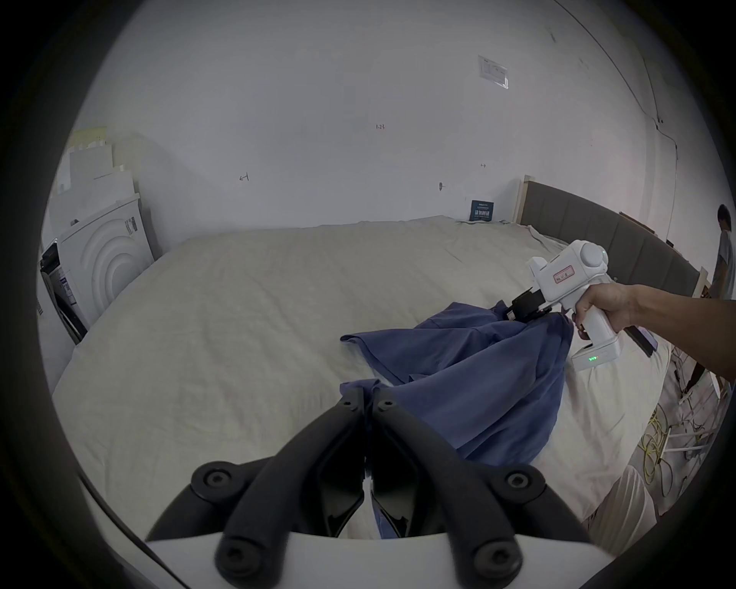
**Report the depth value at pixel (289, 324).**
About 0.381 m.

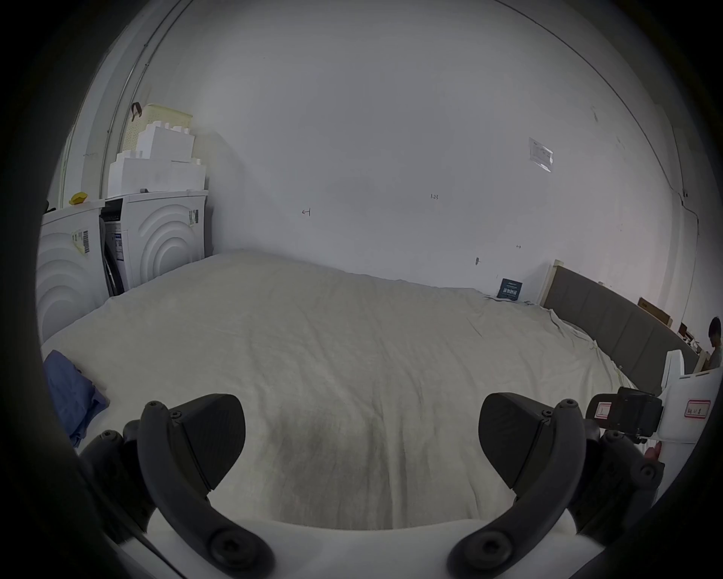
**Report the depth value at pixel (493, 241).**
About 1.064 m.

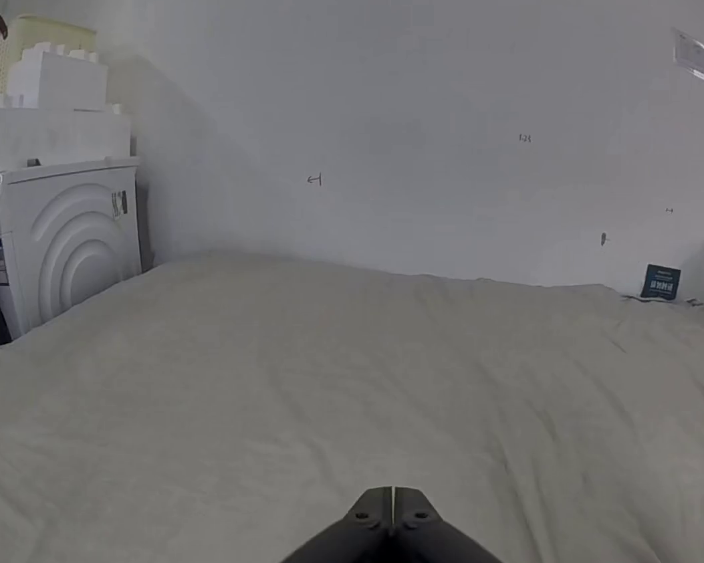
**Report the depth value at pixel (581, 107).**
About 1.006 m.

